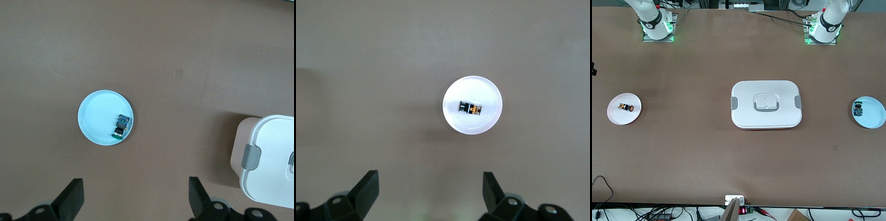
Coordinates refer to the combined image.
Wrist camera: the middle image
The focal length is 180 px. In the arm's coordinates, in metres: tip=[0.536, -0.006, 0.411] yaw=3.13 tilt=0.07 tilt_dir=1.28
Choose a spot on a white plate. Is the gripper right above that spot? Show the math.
White plate: pixel (473, 84)
Spot straight below the gripper: (441, 106)
Gap right in the image ≈ 0.098 m
Gap up in the image ≈ 0.068 m
Image right, in the arm's axes = (cos(yaw), sin(yaw)) = (cos(3.13), sin(3.13)) = (-1.000, 0.012)
Image up, in the arm's axes = (-sin(yaw), cos(yaw)) = (-0.012, -1.000)
Move = gap right × image right + gap up × image up = 0.098 × (-1.000, 0.012) + 0.068 × (-0.012, -1.000) = (-0.099, -0.067) m
Target = tip + move = (0.536, -0.006) + (-0.099, -0.067) = (0.437, -0.073) m
Distance to move = √((-0.099)² + (-0.067)²) = 0.120 m
Lined up (within 0.02 m)? 0.120 ≥ 0.02, so no
